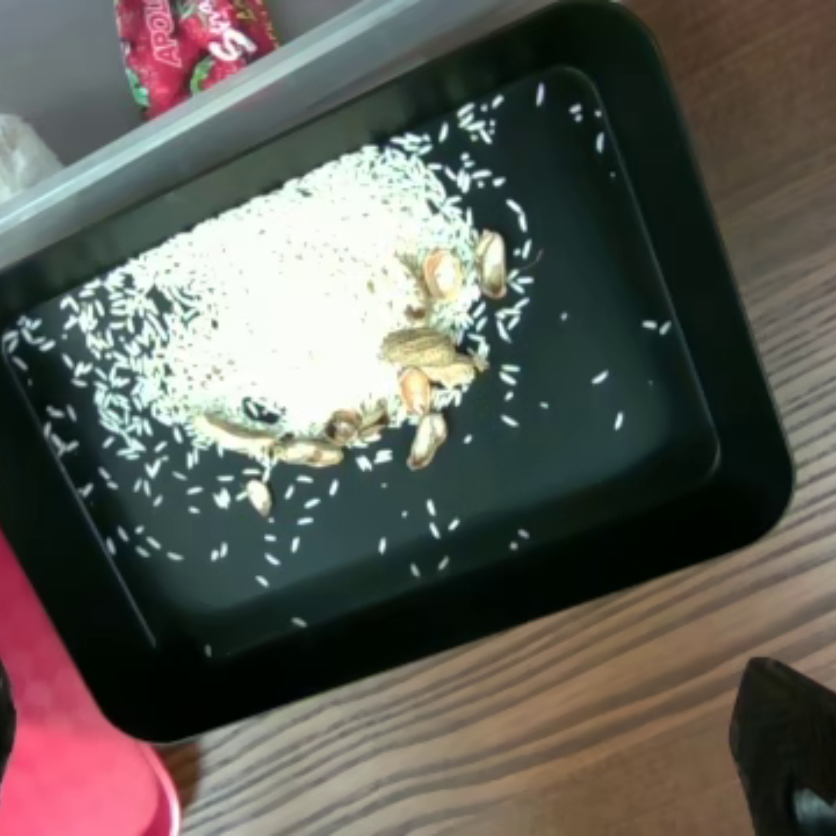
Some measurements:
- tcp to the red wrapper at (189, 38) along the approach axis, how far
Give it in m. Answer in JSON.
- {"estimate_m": 0.217}
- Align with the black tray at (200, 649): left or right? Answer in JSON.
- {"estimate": "left"}
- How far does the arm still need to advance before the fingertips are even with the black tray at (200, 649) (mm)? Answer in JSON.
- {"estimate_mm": 181}
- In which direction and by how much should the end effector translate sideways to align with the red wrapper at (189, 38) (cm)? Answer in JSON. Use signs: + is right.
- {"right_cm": -6.4}
